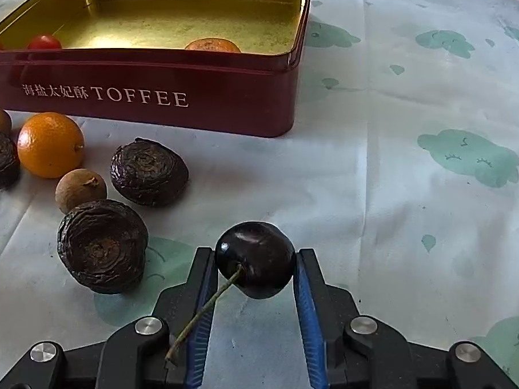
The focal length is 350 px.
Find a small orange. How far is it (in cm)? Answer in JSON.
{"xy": [51, 144], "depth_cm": 15.6}
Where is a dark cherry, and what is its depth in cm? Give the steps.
Location: (258, 247)
Edge pixels: (226, 230), (287, 283)
Size in the image = √((287 − 226)² + (283 − 230)²) = 81 px
Real size ≈ 2.7 cm
Depth = focal length × real size / size in the image = 350 × 2.7 / 81 = 11.7 cm
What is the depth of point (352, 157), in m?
0.18
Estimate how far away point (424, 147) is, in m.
0.19
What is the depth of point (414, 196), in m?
0.17
